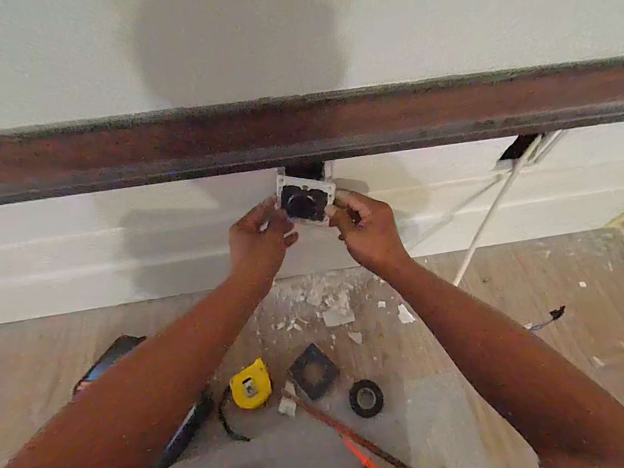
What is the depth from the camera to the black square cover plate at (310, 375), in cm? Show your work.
Opposite edges: (297, 357), (330, 388)
Real size parallel to the image plane: about 10.0 cm
Size in the image = sqrt((330 - 297)^2 + (388 - 357)^2) = 45 px
Focal length: about 300 px
Distance = focal length * real size / size in the image = 300 * 10.0 / 45 = 66.7 cm
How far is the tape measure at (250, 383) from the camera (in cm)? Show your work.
Opposite edges: (233, 400), (269, 374)
Real size parallel to the image plane: about 9.2 cm
Size in the image = sqrt((269 - 233)^2 + (400 - 374)^2) = 44 px
Distance = focal length * real size / size in the image = 300 * 9.2 / 44 = 62.7 cm
